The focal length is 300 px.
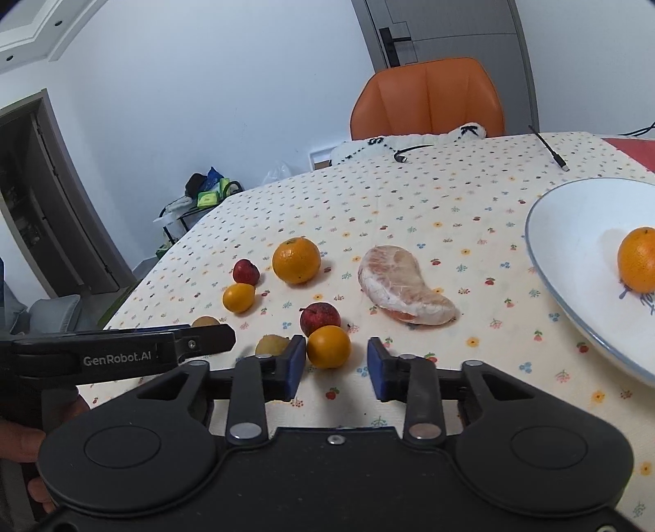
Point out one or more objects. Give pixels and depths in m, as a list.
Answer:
- small orange citrus (329, 347): 0.161 m

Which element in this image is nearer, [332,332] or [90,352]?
[90,352]

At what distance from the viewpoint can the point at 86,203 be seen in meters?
1.95

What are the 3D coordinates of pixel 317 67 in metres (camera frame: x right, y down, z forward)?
(-0.105, -1.107, 1.407)

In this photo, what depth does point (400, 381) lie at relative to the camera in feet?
0.31

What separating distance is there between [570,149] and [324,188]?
38.4cm

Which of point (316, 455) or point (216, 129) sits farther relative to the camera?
point (216, 129)

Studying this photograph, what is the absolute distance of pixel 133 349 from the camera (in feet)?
0.37

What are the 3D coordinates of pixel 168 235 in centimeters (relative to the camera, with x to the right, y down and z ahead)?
(-120.9, -24.3, 195.4)

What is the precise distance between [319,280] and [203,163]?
1953mm

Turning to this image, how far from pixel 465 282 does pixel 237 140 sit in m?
1.87

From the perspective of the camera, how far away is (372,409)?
14.3cm

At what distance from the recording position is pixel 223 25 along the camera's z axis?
4.159 ft

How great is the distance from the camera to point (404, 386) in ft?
0.31

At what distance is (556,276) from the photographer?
0.461 ft

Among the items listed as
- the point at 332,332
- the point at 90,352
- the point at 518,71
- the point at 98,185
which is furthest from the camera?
the point at 98,185

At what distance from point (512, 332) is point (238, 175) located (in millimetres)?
1976

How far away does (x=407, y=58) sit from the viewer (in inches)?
51.11
